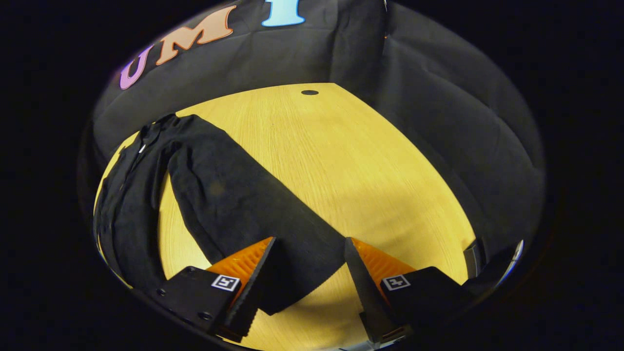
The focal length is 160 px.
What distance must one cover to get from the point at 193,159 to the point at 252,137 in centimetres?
12.7

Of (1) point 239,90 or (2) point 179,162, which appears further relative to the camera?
(1) point 239,90

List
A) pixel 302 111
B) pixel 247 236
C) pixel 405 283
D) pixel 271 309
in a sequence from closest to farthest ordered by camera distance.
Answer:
pixel 405 283 < pixel 271 309 < pixel 247 236 < pixel 302 111

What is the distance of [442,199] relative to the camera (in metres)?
0.208

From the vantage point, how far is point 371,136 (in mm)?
293

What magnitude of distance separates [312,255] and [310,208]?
2.47 inches

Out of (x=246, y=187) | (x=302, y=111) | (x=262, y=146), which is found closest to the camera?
(x=246, y=187)

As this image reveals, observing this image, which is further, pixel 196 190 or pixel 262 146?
pixel 262 146

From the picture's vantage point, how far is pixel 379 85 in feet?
1.832

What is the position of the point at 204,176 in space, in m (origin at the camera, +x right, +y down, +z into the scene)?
(-0.164, -0.026, 0.214)

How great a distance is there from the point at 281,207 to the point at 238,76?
2.078 ft

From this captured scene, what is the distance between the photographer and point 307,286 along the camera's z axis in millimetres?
136

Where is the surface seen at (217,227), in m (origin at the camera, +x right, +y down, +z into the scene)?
(-0.112, 0.051, 0.170)

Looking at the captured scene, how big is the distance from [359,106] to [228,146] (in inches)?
14.58

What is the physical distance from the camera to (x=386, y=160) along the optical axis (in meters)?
0.252

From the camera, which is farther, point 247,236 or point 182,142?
point 182,142

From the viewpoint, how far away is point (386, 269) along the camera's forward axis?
0.089 meters

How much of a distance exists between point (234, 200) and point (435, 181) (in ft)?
1.104

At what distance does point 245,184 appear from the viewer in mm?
209

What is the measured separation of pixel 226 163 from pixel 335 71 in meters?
0.624

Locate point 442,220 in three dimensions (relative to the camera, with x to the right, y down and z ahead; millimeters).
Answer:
(212, 53, 185)

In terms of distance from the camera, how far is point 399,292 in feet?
0.192

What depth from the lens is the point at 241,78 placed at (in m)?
0.443
